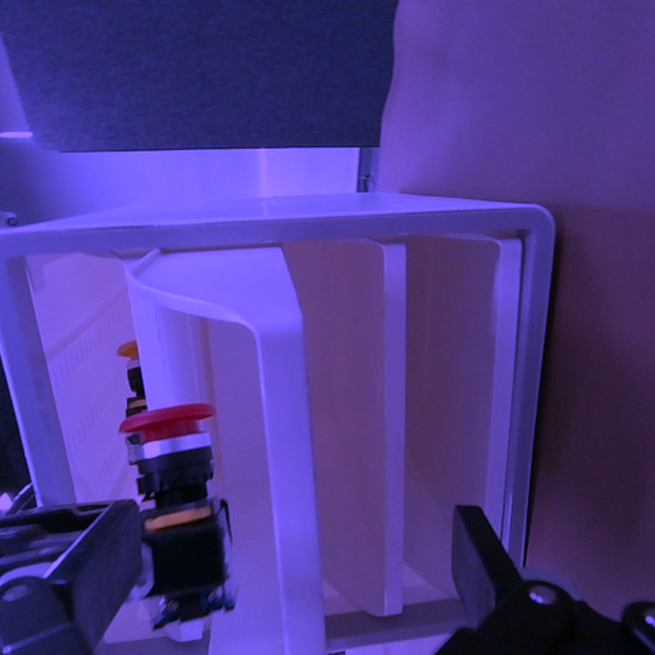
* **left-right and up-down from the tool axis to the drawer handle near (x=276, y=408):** 0.9 centimeters left, 3.2 centimeters up
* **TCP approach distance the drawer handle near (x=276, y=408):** 3.2 centimeters
